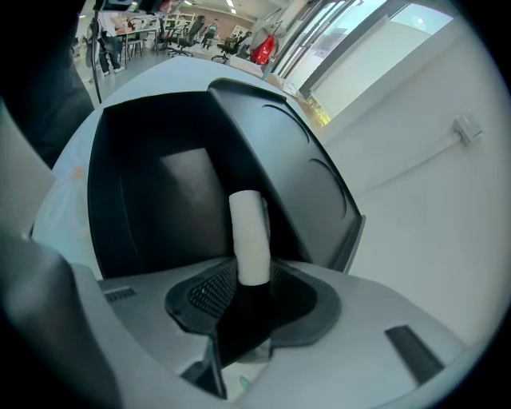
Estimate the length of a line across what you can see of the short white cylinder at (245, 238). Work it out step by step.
Physical size: about 2.9 cm
Endpoints: (233, 240), (267, 236)
Size in the image = sqrt((267 - 233)^2 + (240 - 236)^2) = 34 px
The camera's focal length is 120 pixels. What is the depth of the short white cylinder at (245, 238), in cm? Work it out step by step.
Distance = focal length * physical size / size in the image = 120 * 2.9 / 34 = 10.2 cm
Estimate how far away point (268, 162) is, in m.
0.103
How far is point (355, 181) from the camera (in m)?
0.391
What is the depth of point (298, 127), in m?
0.162
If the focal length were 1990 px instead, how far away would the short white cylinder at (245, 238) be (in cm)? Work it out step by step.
Distance = focal length * physical size / size in the image = 1990 * 2.9 / 34 = 169.7 cm
